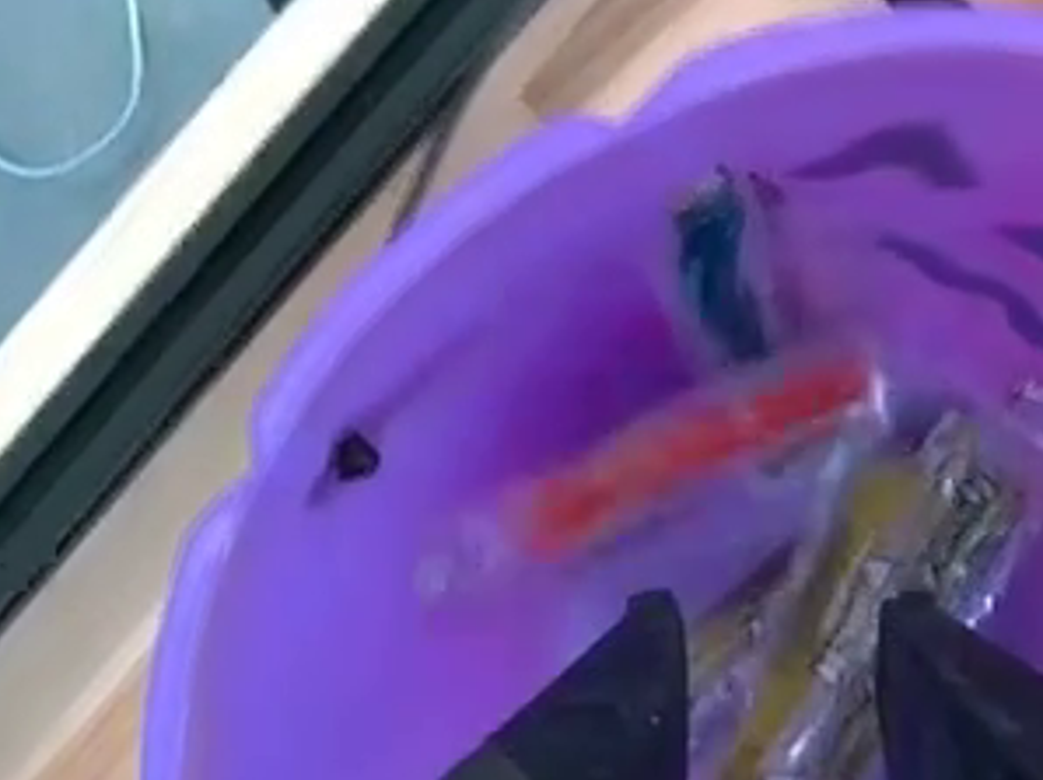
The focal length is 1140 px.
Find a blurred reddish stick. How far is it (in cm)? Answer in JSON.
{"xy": [666, 466], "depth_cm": 23.3}
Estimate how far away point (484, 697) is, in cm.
22.0
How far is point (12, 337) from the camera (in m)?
0.251
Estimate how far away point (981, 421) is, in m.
0.234
